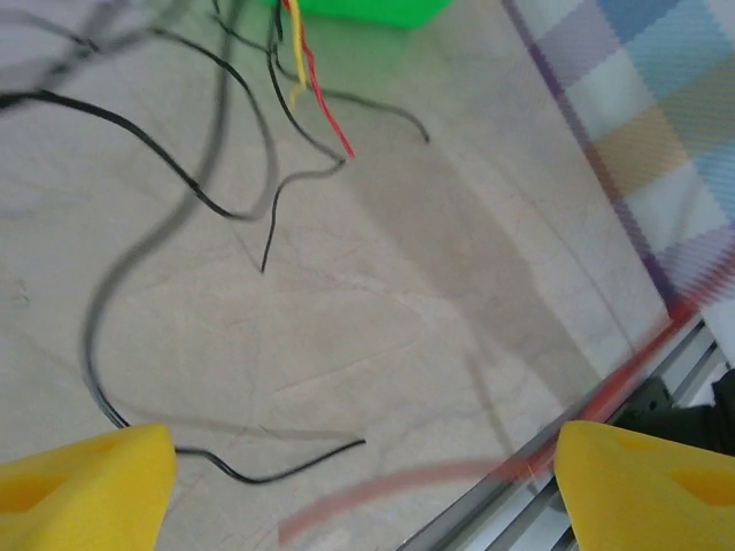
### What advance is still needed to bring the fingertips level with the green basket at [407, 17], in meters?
Approximately 0.384 m.

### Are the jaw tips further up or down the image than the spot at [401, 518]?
Up.

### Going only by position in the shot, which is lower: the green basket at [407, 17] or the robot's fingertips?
The robot's fingertips.

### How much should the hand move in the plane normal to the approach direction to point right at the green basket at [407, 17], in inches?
Right: 1.6 in / up: 4.1 in.

